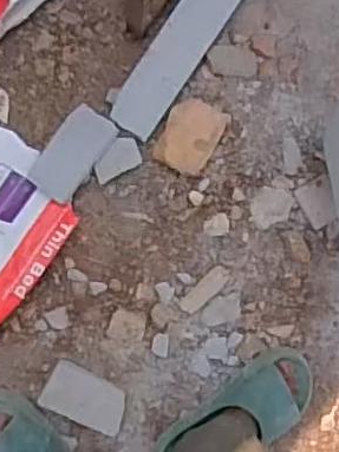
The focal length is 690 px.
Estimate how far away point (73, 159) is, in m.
1.036
